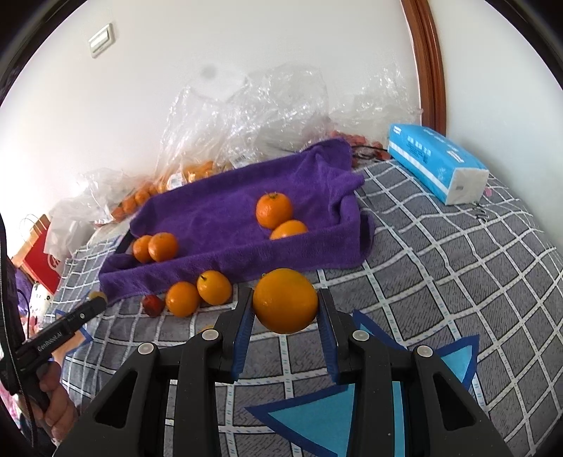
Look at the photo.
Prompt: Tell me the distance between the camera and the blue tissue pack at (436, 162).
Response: ~20.6 cm.

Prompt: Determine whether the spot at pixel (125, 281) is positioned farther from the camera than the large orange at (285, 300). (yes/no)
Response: Yes.

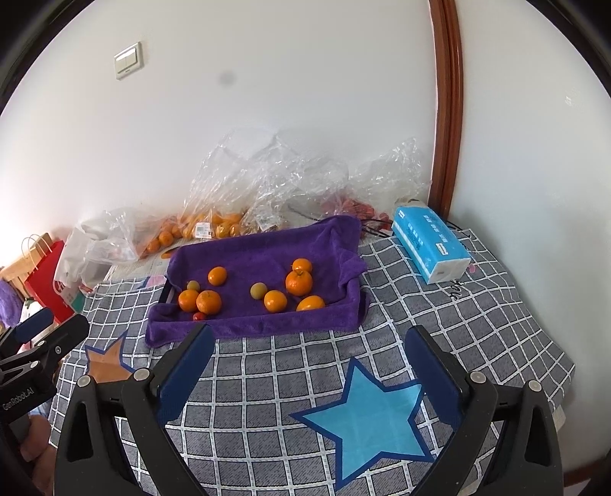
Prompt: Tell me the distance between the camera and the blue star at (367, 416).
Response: ~22.1 cm.

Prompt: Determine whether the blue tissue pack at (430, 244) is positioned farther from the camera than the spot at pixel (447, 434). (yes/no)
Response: Yes.

